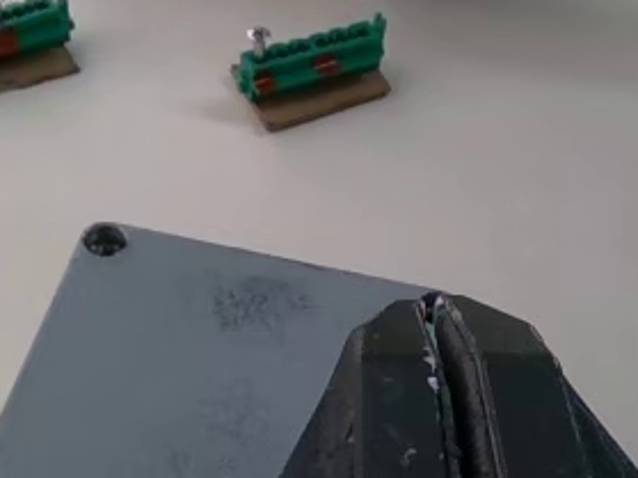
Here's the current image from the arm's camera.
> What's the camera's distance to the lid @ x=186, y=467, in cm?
13.1 cm
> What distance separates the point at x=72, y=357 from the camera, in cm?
14.2 cm
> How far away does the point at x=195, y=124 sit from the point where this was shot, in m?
0.264 m
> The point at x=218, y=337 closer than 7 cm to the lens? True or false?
false
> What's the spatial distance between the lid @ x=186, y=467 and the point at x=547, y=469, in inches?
3.0 in
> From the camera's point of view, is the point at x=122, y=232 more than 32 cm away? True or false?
false
